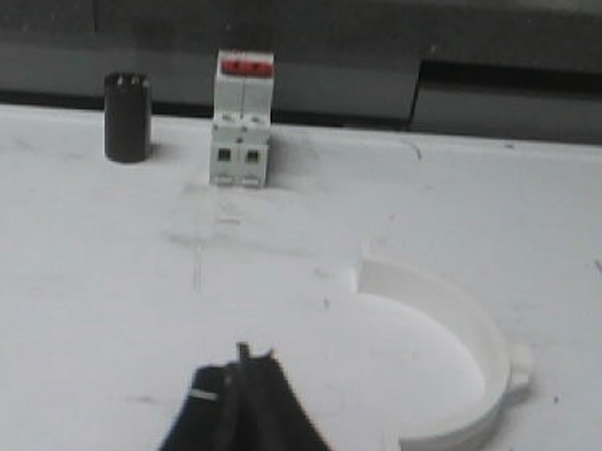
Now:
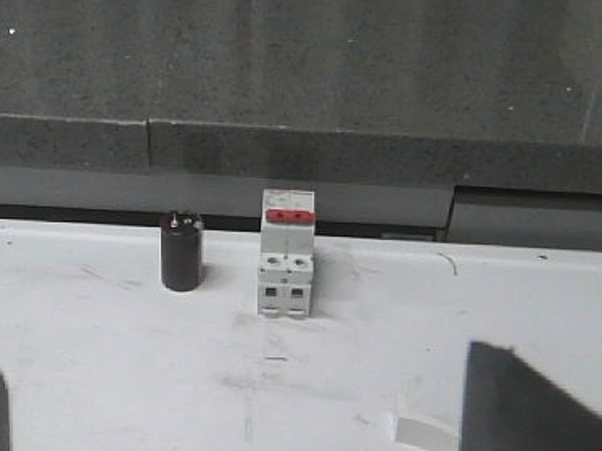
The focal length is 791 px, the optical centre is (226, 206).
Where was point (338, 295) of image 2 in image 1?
[297, 171]
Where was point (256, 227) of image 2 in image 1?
[209, 114]
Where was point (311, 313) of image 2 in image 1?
[267, 184]
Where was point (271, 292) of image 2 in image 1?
[224, 155]
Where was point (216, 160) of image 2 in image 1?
[168, 28]
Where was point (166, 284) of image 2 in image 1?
[110, 156]
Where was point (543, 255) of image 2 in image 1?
[509, 144]
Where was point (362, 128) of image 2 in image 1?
out of view
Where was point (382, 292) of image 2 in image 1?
[343, 169]
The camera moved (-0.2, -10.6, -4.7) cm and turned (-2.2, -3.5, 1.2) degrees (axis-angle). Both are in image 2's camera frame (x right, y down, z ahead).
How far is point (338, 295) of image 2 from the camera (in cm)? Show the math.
In image 1: (297, 171)
Lens distortion: small
Without the rotation = (297, 171) rotated by (2.2, 3.5, -1.2) degrees = (345, 138)
Parallax in y = 138 − 295 = -157 px
Pixels from centre = 138 − 206 = -68 px
Depth = (focal length × move down − pixels from centre × move ahead) / parallax = (791 × (-10.6) − (-68) × (-4.7)) / (-157) = (-8384.6 − 319.6) / (-157) = -8704.2 / (-157) = 55.4 cm
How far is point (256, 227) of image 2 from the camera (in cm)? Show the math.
In image 1: (209, 114)
Lens distortion: small
Without the rotation = (209, 114) rotated by (2.2, 3.5, -1.2) degrees = (255, 83)
Parallax in y = 83 − 227 = -144 px
Pixels from centre = 83 − 206 = -123 px
Depth = (focal length × move down − pixels from centre × move ahead) / parallax = (791 × (-10.6) − (-123) × (-4.7)) / (-144) = (-8384.6 − 578.1) / (-144) = -8962.7 / (-144) = 62.2 cm
